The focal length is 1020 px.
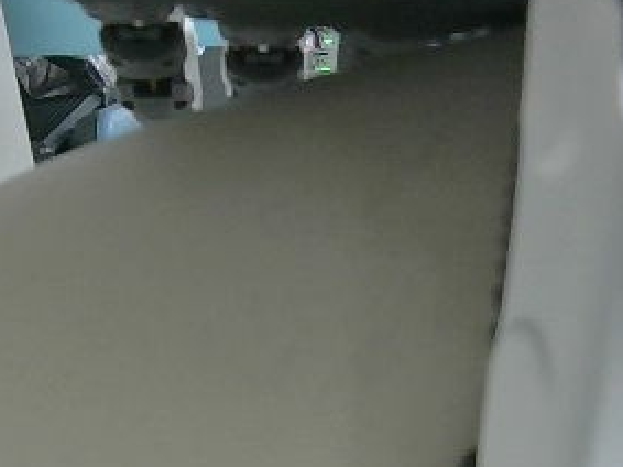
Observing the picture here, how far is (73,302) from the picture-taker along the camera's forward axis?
11.7 cm

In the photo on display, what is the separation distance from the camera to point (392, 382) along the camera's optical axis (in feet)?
0.334

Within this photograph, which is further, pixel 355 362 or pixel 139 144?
pixel 139 144

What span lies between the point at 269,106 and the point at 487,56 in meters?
0.026

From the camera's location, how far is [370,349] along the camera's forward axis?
10.3 cm

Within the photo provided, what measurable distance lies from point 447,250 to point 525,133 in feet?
0.062

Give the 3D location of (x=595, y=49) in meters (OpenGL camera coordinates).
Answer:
(0.021, 0.014, -0.078)

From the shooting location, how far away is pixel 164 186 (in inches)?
4.62

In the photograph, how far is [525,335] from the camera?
87 millimetres

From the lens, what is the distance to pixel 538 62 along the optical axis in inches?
3.28

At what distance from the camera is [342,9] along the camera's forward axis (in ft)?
0.328

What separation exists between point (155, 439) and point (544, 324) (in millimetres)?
48

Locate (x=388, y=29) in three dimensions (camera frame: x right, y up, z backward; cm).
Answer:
(0.8, 2.1, -10.6)

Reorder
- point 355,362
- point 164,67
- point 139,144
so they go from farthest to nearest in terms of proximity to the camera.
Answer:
point 164,67
point 139,144
point 355,362

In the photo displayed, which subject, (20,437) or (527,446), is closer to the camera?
(527,446)

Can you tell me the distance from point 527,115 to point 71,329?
0.193 ft

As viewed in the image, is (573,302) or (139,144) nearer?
(573,302)

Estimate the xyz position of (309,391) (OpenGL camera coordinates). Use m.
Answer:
(0.000, -0.016, -0.104)

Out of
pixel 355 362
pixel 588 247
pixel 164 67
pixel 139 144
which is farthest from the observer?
pixel 164 67

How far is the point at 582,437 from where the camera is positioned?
0.269 ft

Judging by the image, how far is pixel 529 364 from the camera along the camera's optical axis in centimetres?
8.6
